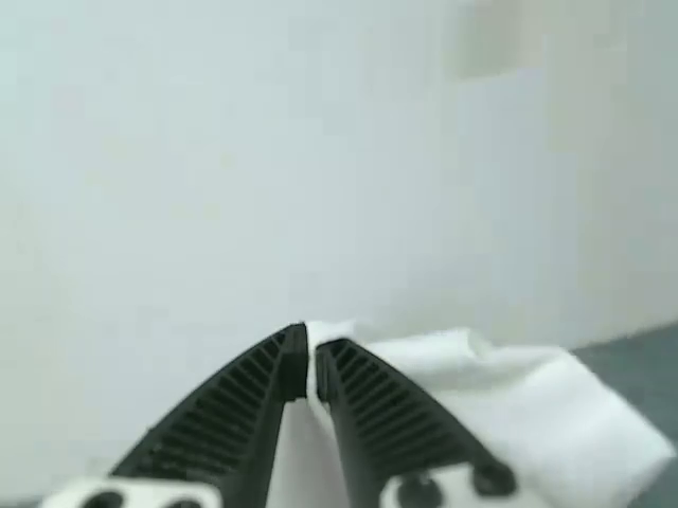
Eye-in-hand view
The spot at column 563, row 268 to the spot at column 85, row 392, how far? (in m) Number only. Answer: 0.530
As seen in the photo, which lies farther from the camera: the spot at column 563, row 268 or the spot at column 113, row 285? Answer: spot at column 563, row 268
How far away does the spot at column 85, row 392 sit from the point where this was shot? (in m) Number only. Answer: 0.497
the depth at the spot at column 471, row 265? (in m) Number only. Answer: 0.514
